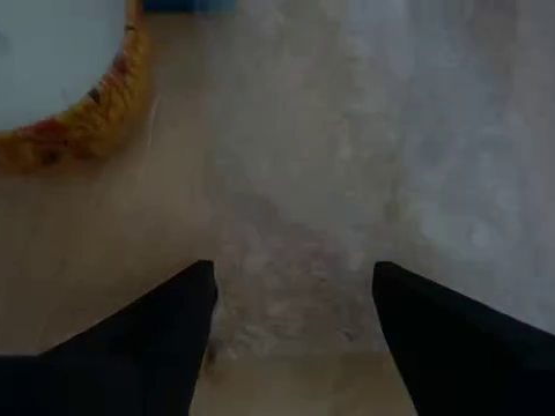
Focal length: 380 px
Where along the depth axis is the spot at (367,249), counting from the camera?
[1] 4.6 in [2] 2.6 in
[1] 4.6 in
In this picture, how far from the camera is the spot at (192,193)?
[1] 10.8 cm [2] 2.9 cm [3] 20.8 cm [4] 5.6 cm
[1] 10.8 cm
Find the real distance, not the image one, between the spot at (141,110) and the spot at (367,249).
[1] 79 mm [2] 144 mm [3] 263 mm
[1] 79 mm
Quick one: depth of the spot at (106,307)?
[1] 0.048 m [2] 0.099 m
[2] 0.099 m
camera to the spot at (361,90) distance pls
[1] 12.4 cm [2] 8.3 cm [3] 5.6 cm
[1] 12.4 cm
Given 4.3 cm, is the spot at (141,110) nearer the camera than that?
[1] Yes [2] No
[2] No
